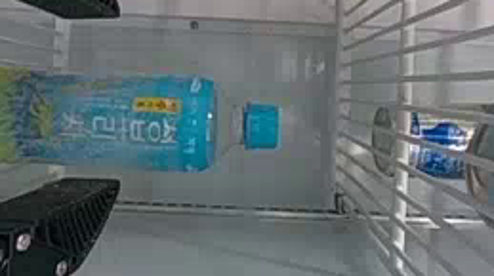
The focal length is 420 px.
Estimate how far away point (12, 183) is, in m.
0.368
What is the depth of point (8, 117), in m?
0.251
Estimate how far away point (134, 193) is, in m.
0.415
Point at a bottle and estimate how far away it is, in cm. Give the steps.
Position in the image: (144, 122)
Edges: (112, 166), (116, 77)
Span in pixels = √((116 - 112)² + (166 - 77)²) = 89 px
True span ≈ 5.7 cm
Depth = focal length · true span / span in pixels = 420 · 5.7 / 89 = 26.9 cm
